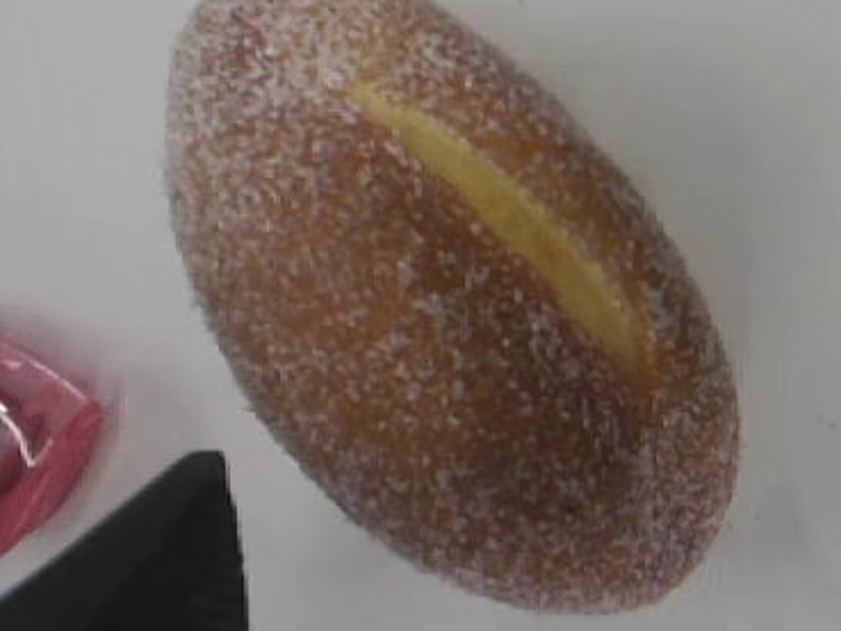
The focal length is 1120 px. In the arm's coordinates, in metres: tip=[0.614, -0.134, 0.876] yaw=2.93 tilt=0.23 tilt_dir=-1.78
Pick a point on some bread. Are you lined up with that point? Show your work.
Bread: at (447, 283)
Where the gripper would land: (555, 404)
Error right in the picture ≈ -0.014 m
Error up in the picture ≈ 0.015 m
Picture right, in the arm's axes = (cos(yaw), sin(yaw)) = (cos(2.93), sin(2.93)) = (-0.978, 0.210)
Picture up, in the arm's axes = (-sin(yaw), cos(yaw)) = (-0.210, -0.978)
Move = error right × picture right + error up × picture up = -0.014 × (-0.978, 0.210) + 0.015 × (-0.210, -0.978) = (0.011, -0.018) m
Target = tip + move = (0.614, -0.134) + (0.011, -0.018) = (0.625, -0.152) m
Distance to move = √(0.011² + (-0.018)²) = 0.021 m
Lined up (within 0.02 m)? 0.021 ≥ 0.02, so no
